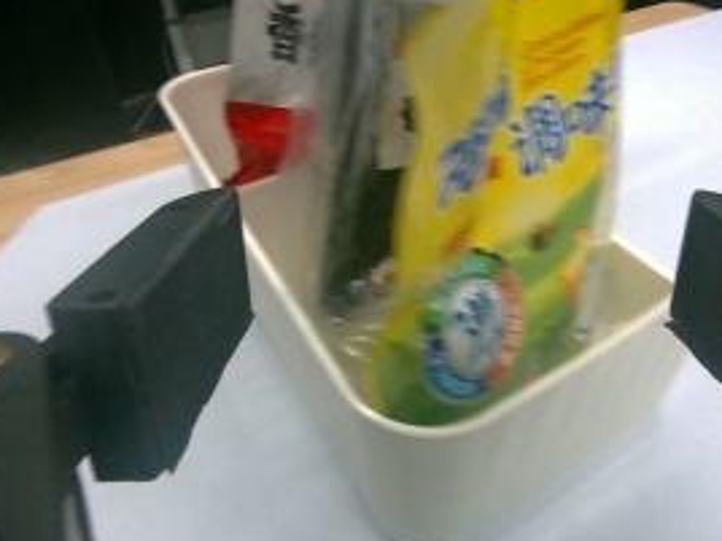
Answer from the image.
| sensor-to-yellow pouch at [515, 197] distance | 5.4 inches |
| camera distance the spot at [17, 133] minus the spot at [658, 181] | 53.7 inches |
| larger camera distance the spot at [674, 251] or the bin at [488, 456] | the spot at [674, 251] |
| the spot at [106, 493] z distance from camera | 9.0 inches |
